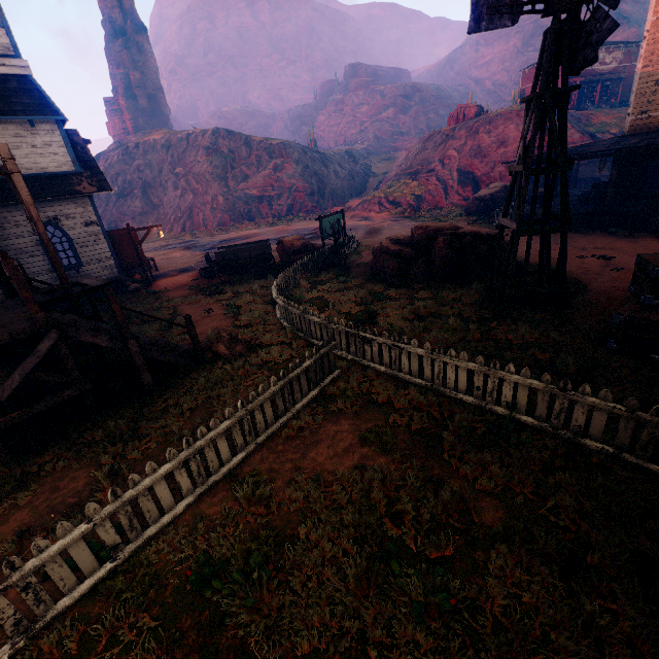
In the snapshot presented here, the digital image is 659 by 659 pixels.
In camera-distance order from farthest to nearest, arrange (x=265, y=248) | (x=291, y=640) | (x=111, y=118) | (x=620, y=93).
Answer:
(x=111, y=118), (x=620, y=93), (x=265, y=248), (x=291, y=640)

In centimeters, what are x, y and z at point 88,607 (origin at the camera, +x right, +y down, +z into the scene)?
(-280, 321, 382)

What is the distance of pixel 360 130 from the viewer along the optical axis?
67000 mm

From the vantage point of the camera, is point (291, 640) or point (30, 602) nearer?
point (291, 640)

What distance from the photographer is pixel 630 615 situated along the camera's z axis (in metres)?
3.13

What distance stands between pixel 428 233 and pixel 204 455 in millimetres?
10754

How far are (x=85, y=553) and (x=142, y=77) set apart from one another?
8141cm

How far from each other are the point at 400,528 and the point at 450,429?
80.3 inches

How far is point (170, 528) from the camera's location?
4.57m

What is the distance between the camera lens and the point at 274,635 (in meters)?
3.30

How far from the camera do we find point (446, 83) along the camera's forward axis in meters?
78.8

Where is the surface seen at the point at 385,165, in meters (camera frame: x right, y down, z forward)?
(9.70, -28.38, 56.94)

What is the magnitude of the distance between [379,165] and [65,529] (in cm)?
6271

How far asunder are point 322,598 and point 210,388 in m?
5.27

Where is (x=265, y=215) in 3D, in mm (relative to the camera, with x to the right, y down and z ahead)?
(-8197, -14492, 41969)

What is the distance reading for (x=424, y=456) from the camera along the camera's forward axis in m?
5.28

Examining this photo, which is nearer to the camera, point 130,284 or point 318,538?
point 318,538

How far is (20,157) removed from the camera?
45.3ft

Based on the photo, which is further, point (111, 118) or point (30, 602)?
point (111, 118)

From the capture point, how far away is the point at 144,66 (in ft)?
197

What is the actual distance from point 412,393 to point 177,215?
46.4 m

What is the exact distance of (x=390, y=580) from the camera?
3.65 meters

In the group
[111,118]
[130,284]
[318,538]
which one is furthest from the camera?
[111,118]
